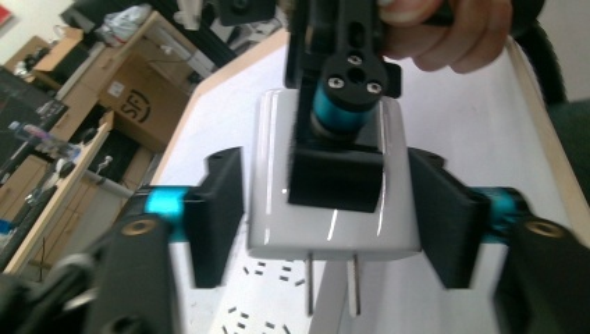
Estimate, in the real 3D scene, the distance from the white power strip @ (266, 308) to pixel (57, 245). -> 82.6 in.
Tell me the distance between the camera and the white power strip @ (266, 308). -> 7.8 in.
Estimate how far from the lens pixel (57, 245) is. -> 68.8 in.
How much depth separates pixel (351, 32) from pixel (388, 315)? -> 3.0 in.
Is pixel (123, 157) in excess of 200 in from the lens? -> No.
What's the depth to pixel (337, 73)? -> 3.6 in.
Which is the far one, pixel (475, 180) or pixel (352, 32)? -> Pixel (475, 180).
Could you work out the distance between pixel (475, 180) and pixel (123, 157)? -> 105.1 in.
